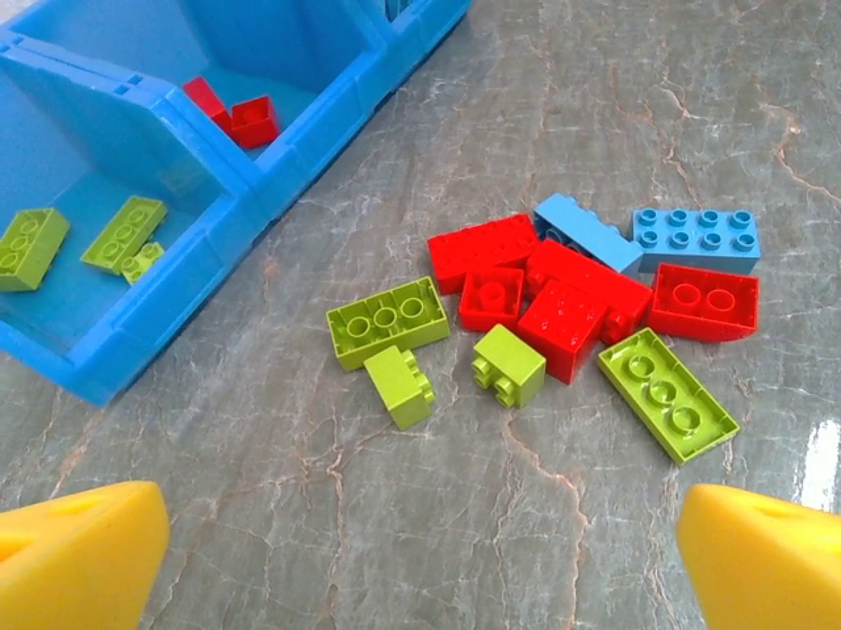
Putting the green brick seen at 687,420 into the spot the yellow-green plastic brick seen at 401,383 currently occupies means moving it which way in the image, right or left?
Left

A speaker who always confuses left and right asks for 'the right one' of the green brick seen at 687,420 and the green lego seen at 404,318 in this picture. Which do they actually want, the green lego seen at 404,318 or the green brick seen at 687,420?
The green lego

